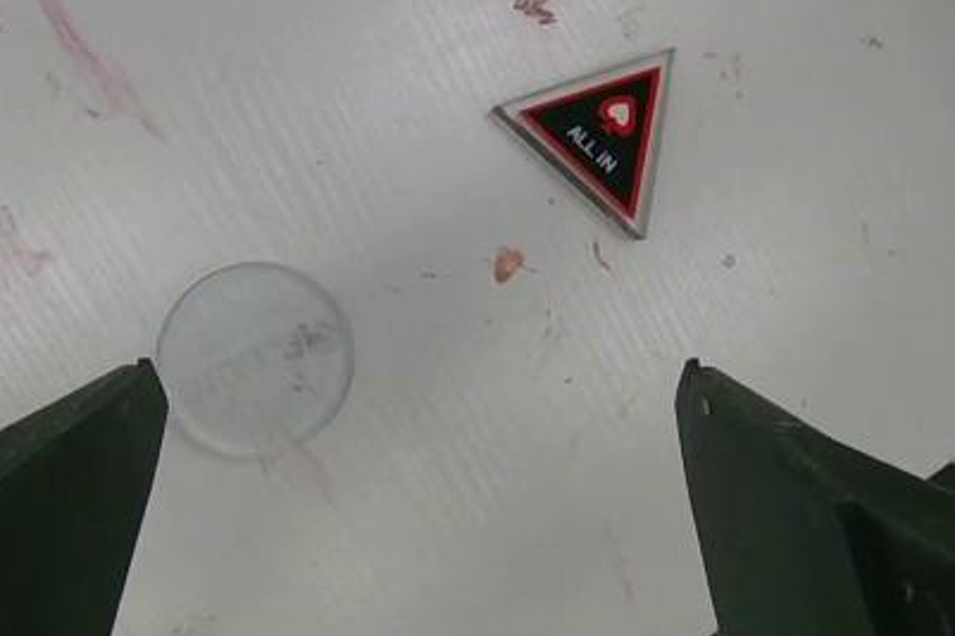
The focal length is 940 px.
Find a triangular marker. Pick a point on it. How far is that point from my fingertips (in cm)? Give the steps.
Where the fingertips would meet: pixel (416, 391), depth: about 14.9 cm
Triangular marker: pixel (596, 125), depth: about 32.8 cm
Forward = object depth - fingertip depth = 32.8 - 14.9 = 17.9 cm
Right of the fingertips: about 5.6 cm
Down from the fingertips: about -7.1 cm
Straight-line distance = sqrt(forward^2 + right^2 + down^2) = sqrt(17.9^2 + 5.6^2 + (-7.1)^2) = 20.1 cm
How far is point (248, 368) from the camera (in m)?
0.304
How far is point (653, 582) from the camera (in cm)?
33.7
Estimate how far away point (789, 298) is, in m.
0.351
